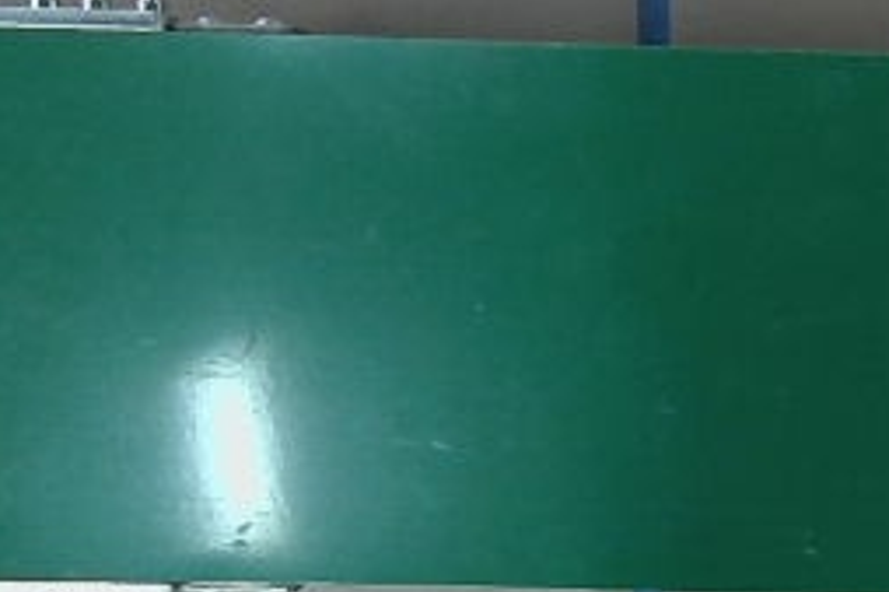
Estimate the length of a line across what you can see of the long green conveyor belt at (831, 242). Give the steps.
Actual span ≈ 14.6 cm
Endpoints: (828, 588), (833, 56)
Span in the image = √((833 − 828)² + (588 − 56)²) = 532 px
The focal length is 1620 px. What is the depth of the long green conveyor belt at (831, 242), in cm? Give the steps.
Distance from the camera = focal length × actual span / span in the image = 1620 × 14.6 / 532 = 44.5 cm
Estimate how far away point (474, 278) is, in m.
0.442
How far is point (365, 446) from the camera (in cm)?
44.7
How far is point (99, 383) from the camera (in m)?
0.443
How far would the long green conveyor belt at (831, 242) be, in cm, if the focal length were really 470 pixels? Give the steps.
Distance from the camera = focal length × actual span / span in the image = 470 × 14.6 / 532 = 12.9 cm
